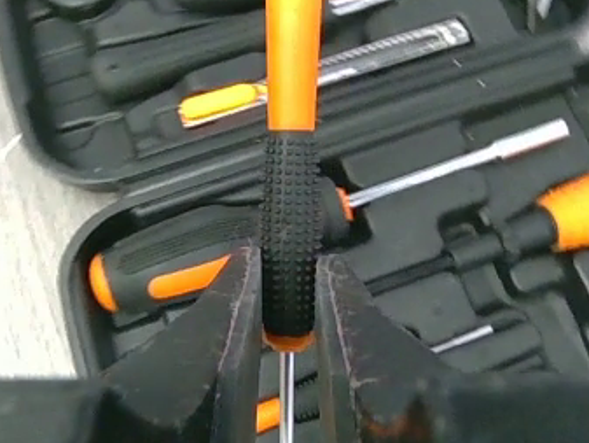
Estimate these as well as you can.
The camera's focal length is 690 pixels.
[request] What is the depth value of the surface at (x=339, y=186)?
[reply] Approximately 273 mm.
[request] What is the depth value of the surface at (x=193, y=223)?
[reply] Approximately 250 mm.
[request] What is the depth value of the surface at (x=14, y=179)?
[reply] Approximately 286 mm.
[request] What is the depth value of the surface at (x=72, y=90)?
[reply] Approximately 293 mm.
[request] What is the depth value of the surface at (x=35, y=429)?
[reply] Approximately 33 mm.
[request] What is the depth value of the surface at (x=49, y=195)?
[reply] Approximately 285 mm.
